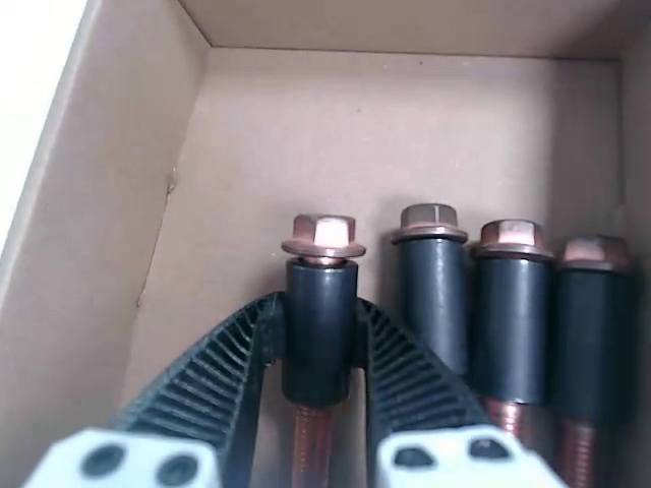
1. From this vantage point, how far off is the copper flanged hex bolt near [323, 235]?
11.6 cm
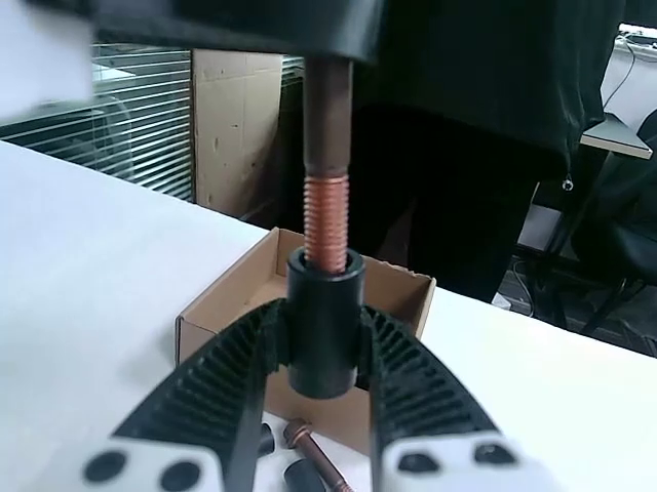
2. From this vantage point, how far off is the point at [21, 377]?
30.5 cm
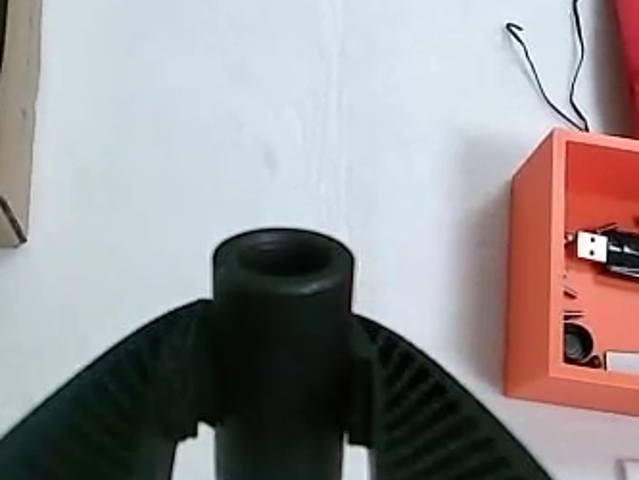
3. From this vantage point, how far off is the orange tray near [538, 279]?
34.2 cm
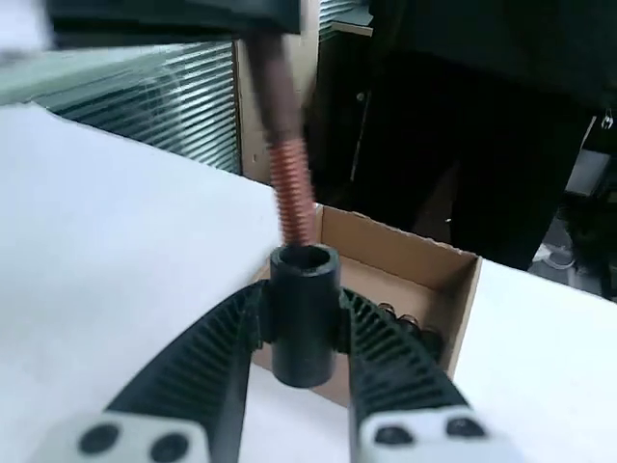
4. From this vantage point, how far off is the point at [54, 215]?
45.1 cm
